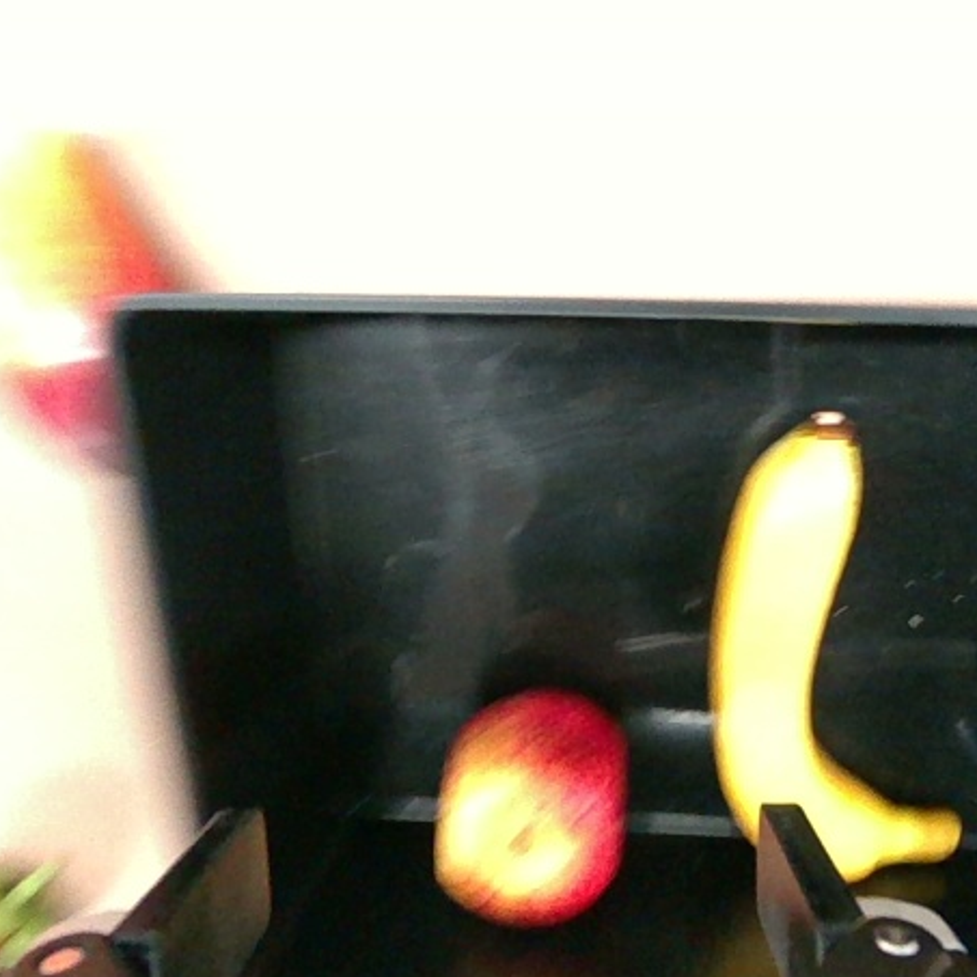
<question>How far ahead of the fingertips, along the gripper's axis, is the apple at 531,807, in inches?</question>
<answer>4.7 inches</answer>
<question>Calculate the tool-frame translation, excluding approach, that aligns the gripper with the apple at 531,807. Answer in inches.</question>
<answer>left by 0.1 inches, down by 2.0 inches</answer>
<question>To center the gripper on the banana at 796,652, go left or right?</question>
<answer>right</answer>
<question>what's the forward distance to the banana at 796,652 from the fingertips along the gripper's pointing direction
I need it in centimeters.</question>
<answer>12.6 centimeters</answer>
